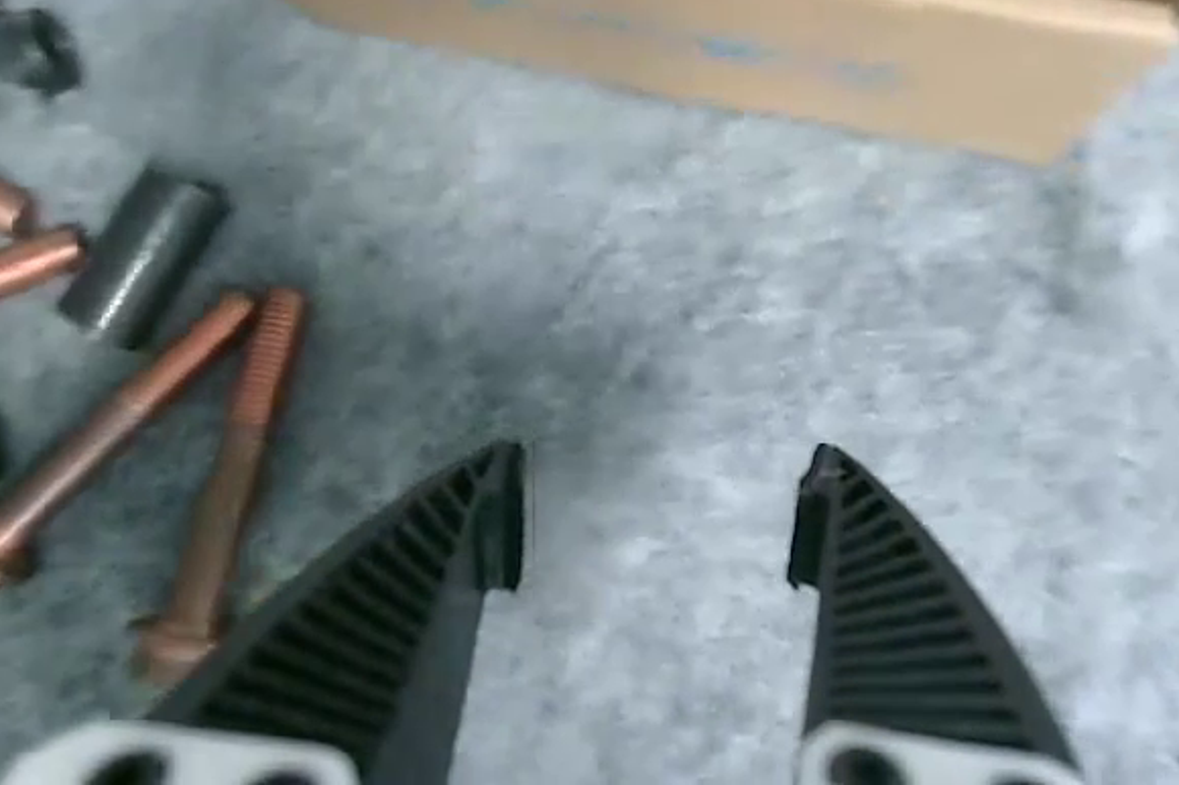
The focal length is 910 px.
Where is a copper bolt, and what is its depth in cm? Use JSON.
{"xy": [179, 637], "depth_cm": 16.4}
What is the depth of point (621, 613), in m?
0.166
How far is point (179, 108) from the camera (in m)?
0.195
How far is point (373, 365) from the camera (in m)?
0.180
